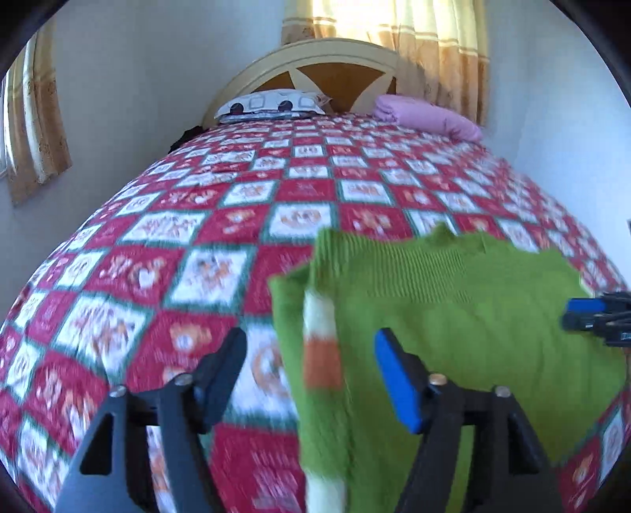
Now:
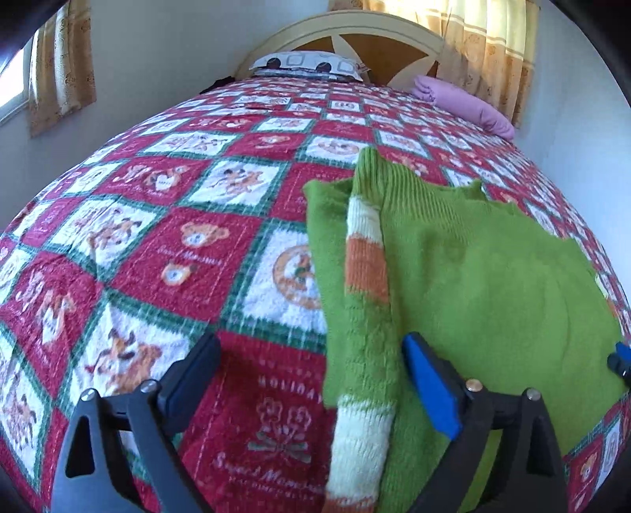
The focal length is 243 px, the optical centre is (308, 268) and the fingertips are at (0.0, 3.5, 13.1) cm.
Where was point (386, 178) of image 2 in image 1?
[342, 257]
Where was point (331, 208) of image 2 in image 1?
[291, 307]
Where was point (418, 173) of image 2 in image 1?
[380, 229]
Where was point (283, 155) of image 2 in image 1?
[249, 238]
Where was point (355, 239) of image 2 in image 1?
[311, 341]
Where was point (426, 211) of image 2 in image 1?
[383, 282]
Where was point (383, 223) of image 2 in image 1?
[339, 311]
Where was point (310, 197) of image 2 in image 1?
[274, 297]
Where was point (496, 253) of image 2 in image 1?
[459, 305]
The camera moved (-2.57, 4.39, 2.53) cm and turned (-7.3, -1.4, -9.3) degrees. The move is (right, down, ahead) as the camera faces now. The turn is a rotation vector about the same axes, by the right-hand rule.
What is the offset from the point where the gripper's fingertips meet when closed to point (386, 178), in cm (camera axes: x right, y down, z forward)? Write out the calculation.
Same point in image 1: (342, 257)
Lens distortion: too large to triangulate
Depth by eye ≈ 18.3 cm
Right of the camera ≈ 6.4 cm
Down from the camera ≈ -7.5 cm
From the fingertips = (right, down, depth) - fingertips = (6.4, -7.5, 18.3) - (0.0, 3.5, 13.1) = (6.4, -11.0, 5.2) cm
Between the fingers? no
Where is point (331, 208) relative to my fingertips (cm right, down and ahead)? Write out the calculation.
Same point in image 1: (291, 307)
Lens distortion: small
With the camera's turn undone = (291, 307) rotated by (7.3, 1.4, 9.3) degrees = (294, 273)
Disparity in y = 273 - 208 = 65 px
Pixels from centre = 273 - 268 = 5 px
Depth = (focal length × move down - pixels from centre × move ahead) / disparity = (243 × 4.39 - 5 × 2.53) / 65 = (1066.77 - 12.65) / 65 = 1054.12 / 65 = 16.2 cm
Right of the camera ≈ 1.6 cm
Down from the camera ≈ -4.2 cm
From the fingertips = (right, down, depth) - fingertips = (1.6, -4.2, 16.2) - (0.0, 3.5, 13.1) = (1.6, -7.7, 3.1) cm
Between the fingers? no
